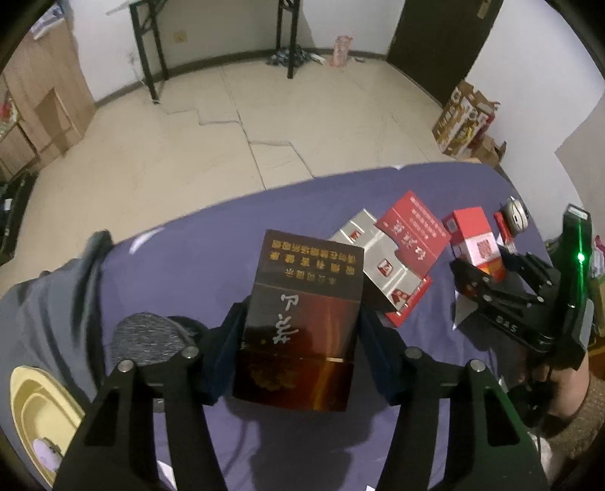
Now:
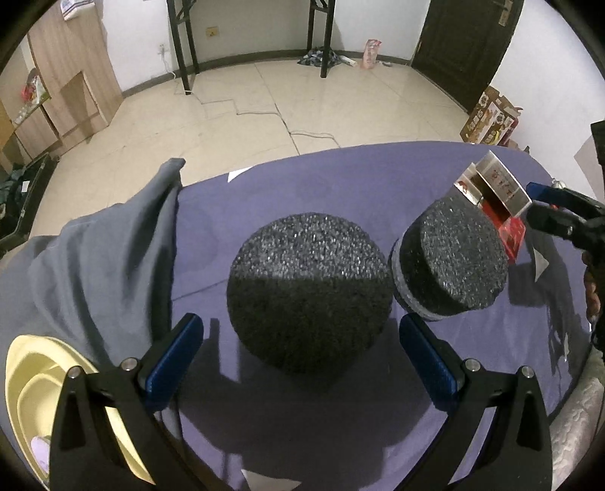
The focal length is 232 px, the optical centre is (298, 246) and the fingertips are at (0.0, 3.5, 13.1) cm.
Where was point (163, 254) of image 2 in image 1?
[91, 319]
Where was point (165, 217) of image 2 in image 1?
[92, 287]
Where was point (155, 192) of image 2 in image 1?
[84, 267]
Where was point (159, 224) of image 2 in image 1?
[88, 293]
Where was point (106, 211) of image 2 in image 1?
[59, 274]
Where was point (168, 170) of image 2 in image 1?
[92, 245]
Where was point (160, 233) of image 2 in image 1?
[89, 301]
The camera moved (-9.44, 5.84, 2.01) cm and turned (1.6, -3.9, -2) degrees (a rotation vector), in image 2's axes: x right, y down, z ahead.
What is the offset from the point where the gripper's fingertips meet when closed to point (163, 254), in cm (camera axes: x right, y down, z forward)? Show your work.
Same point in image 1: (91, 319)
Lens distortion: too large to triangulate
Depth ≈ 13.9 cm
Right of the camera ≈ -9.3 cm
Down from the camera ≈ 0.5 cm
Offset = (right, down, depth) − fingertips = (-9.3, 0.5, 13.9) − (0.0, 3.5, 13.1) = (-9.3, -3.0, 0.8) cm
Between the fingers? no
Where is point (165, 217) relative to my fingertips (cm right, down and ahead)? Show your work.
Same point in image 1: (92, 287)
Lens distortion: too large to triangulate
Depth ≈ 14.7 cm
Right of the camera ≈ -9.7 cm
Down from the camera ≈ -2.1 cm
Offset = (right, down, depth) − fingertips = (-9.7, -2.1, 14.7) − (0.0, 3.5, 13.1) = (-9.7, -5.6, 1.6) cm
Between the fingers? no
